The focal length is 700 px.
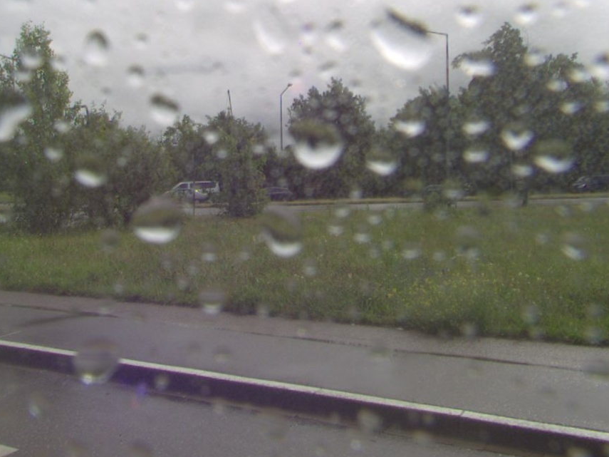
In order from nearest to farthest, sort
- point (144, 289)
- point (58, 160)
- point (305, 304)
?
point (305, 304)
point (144, 289)
point (58, 160)

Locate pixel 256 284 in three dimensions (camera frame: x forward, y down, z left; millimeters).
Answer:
(9074, 699, 629)

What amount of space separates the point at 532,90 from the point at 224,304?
117 feet

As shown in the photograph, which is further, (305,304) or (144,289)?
(144,289)

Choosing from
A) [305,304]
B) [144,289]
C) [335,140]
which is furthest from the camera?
[335,140]

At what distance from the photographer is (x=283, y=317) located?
24.9ft

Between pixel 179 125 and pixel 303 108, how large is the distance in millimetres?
11903

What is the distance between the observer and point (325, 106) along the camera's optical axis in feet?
206

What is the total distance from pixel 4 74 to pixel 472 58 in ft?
101

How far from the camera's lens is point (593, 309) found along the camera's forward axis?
759 centimetres

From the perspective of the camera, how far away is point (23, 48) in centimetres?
2020

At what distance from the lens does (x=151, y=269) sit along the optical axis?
392 inches

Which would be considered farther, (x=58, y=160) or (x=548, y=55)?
(x=548, y=55)

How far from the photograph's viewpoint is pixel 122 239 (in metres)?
15.5

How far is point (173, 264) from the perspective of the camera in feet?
33.7

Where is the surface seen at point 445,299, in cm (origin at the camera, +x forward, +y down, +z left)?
(703, 65, -134)

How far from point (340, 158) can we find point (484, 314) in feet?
222

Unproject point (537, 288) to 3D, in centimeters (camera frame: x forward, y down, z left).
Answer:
(898, 69, -279)

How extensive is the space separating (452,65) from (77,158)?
2949 cm

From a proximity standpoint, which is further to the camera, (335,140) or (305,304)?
(335,140)

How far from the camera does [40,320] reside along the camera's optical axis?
24.7ft

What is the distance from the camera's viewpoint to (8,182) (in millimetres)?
18140

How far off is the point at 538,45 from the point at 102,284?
3790 centimetres
